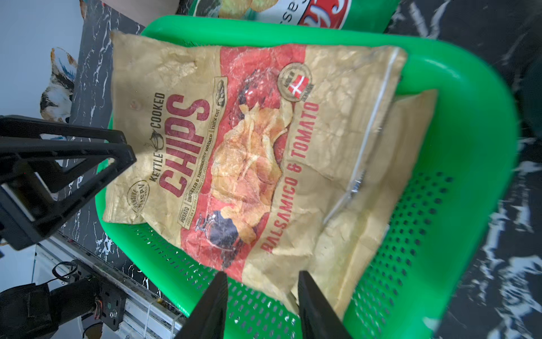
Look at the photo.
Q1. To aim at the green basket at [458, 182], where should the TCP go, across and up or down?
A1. right: 11.8 cm / up: 3.1 cm

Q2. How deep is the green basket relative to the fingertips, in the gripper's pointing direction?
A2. about 3.9 cm

